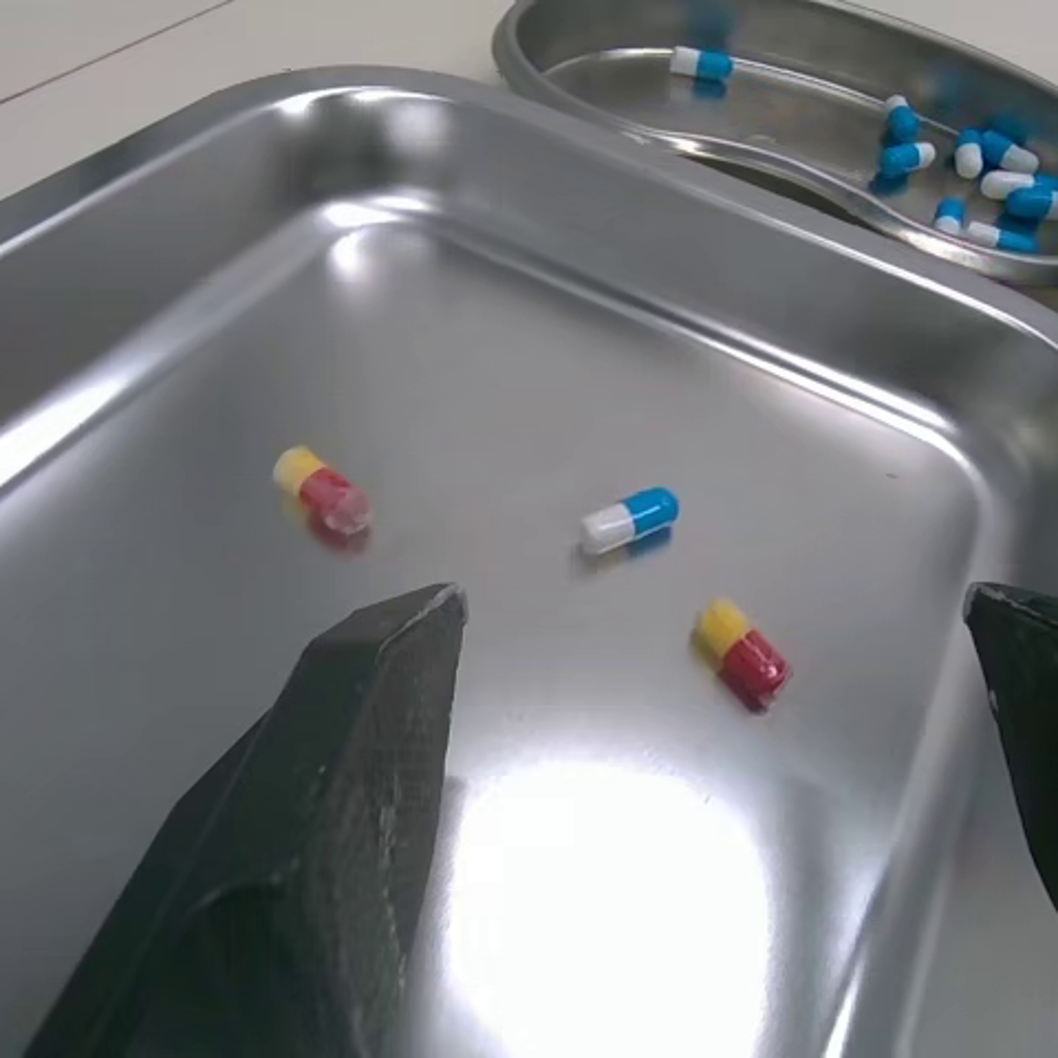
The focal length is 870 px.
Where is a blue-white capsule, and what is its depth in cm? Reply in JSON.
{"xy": [646, 512], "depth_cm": 15.1}
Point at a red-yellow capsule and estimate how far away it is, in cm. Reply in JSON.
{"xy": [331, 497], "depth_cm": 14.3}
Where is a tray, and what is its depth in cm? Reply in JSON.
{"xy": [523, 318], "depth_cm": 18.6}
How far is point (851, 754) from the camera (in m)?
0.136
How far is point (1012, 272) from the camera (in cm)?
19.0
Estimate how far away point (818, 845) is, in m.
0.126
